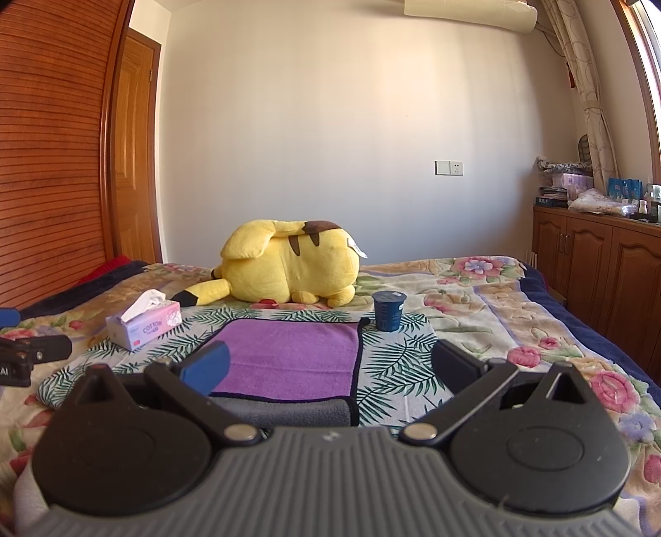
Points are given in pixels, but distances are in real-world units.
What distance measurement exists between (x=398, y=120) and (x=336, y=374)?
1573mm

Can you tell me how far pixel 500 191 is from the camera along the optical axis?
158.7 cm

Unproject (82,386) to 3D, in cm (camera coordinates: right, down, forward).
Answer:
(-7.3, 3.4, 6.2)

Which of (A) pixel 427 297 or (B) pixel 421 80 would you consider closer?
(A) pixel 427 297

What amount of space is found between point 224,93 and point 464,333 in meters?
1.91

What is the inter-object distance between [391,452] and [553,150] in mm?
2136

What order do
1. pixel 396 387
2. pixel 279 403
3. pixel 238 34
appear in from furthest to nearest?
pixel 238 34, pixel 396 387, pixel 279 403

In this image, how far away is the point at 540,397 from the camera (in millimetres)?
60

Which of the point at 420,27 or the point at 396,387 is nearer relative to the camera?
the point at 396,387

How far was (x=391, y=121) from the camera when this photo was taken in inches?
62.27

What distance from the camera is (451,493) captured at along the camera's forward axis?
1.49 inches

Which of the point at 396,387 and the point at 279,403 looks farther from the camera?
the point at 396,387

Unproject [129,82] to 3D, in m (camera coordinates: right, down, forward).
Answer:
(-1.314, -1.223, 1.363)

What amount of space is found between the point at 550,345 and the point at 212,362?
618 mm

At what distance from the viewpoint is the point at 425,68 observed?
1465 millimetres

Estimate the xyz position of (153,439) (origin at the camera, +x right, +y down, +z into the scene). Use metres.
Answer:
(-0.037, 0.035, 0.048)

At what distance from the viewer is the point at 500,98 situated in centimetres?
143.9

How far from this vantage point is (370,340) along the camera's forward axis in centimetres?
54.8

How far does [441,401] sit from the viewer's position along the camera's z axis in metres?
0.36

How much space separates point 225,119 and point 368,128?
2.929 feet

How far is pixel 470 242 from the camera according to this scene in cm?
168.9

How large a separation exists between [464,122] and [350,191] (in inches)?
31.95

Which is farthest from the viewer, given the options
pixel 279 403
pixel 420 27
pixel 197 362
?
pixel 420 27
